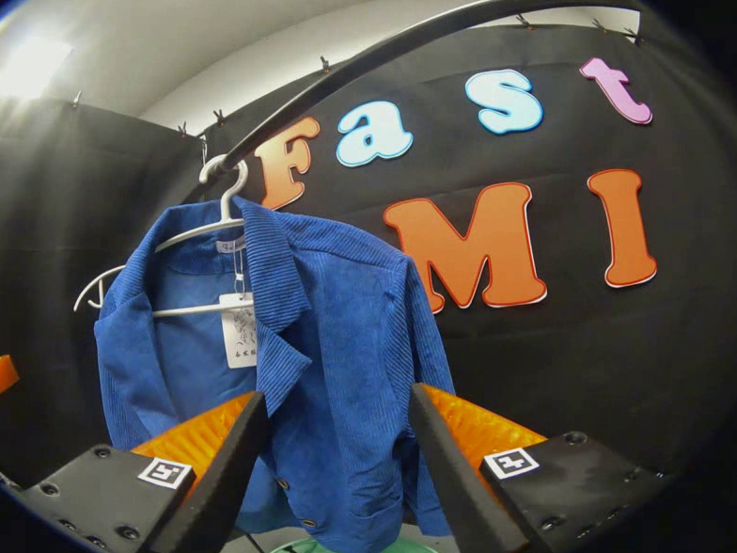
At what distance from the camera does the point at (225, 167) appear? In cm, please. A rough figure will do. Seen from the camera, the point at (225, 167) lies at a depth of 31 centimetres.
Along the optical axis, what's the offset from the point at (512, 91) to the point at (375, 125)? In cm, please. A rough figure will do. How much farther the point at (375, 125) is than the point at (512, 91) from the camera: 19 centimetres.
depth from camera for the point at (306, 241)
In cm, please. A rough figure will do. Relative to the camera, the point at (306, 241) sits at a depth of 31 centimetres.
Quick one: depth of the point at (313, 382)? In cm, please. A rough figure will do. Relative to the camera, the point at (313, 382) sits at a depth of 29 centimetres.
